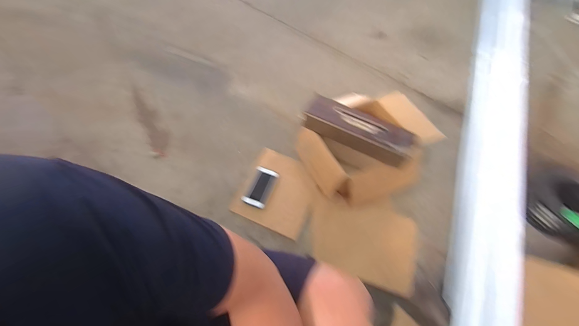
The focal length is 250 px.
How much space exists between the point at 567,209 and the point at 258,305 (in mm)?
1165

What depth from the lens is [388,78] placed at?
1.24 meters

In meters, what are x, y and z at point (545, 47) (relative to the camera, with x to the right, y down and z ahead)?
(1.775, -0.799, 1.699)

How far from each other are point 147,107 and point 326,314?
114.5 cm

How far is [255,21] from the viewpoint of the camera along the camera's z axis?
1511mm

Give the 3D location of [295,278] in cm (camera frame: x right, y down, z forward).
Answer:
(1.1, 20.1, 42.6)

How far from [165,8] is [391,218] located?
1.93 m

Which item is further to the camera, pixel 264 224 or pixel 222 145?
pixel 222 145

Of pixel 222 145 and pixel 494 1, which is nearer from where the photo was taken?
pixel 222 145

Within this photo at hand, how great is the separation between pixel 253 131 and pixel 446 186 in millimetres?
789

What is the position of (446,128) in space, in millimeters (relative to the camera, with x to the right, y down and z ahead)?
(702, -154, 1100)

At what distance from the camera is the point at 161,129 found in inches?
41.74

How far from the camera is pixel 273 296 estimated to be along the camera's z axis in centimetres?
30.9

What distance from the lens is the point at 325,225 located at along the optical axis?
2.718 ft

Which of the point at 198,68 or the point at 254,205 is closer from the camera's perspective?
the point at 254,205

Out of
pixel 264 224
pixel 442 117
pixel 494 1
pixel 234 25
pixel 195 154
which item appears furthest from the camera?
pixel 494 1

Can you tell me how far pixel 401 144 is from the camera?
2.529 feet

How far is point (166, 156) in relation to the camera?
1002 mm

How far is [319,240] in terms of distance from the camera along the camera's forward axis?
81.2cm

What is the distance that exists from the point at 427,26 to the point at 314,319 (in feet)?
5.73

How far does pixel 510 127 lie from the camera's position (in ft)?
3.46

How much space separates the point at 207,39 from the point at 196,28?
5.03 inches

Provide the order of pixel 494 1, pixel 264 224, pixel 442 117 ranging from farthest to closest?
pixel 494 1
pixel 442 117
pixel 264 224
